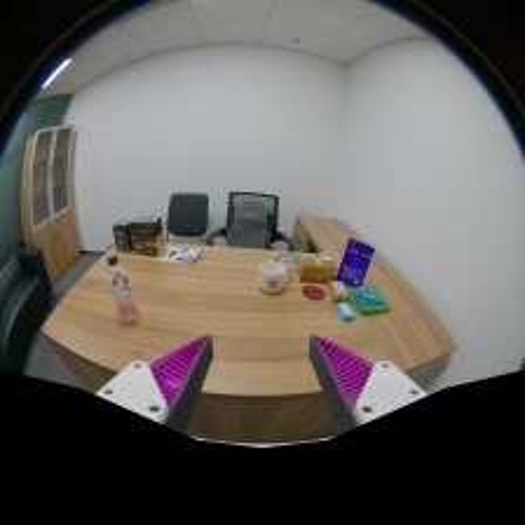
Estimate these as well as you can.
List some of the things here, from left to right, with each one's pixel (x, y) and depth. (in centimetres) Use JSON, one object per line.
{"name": "pink bottle", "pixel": [116, 275], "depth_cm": 41.9}
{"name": "orange brown box", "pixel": [123, 228], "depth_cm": 77.6}
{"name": "orange brown box", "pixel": [141, 244], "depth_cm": 81.4}
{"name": "dark brown box", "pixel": [144, 226], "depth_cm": 77.7}
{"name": "magazine", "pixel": [179, 254], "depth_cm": 89.6}
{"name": "black office chair", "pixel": [188, 212], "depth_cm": 170.7}
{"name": "black office chair", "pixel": [251, 219], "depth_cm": 154.2}
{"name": "white mug", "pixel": [273, 277], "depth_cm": 68.2}
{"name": "magazine", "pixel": [287, 258], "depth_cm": 98.2}
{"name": "wooden cabinet", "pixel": [303, 242], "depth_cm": 147.5}
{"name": "dark red coaster", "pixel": [310, 291], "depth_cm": 75.8}
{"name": "orange brown box", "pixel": [315, 270], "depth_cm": 79.1}
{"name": "blue small packet", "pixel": [345, 312], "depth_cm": 63.6}
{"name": "purple box", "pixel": [357, 256], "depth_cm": 77.9}
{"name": "green packet", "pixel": [369, 298], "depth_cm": 69.7}

